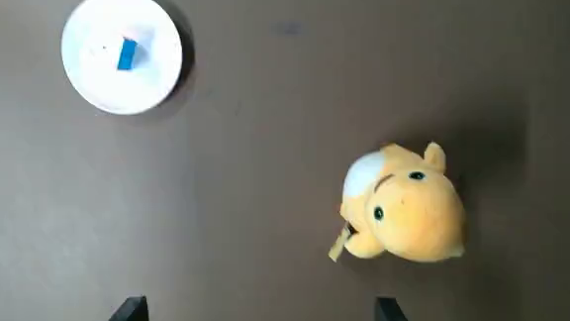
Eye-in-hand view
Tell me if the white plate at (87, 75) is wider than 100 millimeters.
yes
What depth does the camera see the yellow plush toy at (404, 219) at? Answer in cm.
41.8 centimeters
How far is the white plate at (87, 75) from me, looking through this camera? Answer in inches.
23.5 inches
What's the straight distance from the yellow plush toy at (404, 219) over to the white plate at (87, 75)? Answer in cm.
51.4 centimeters
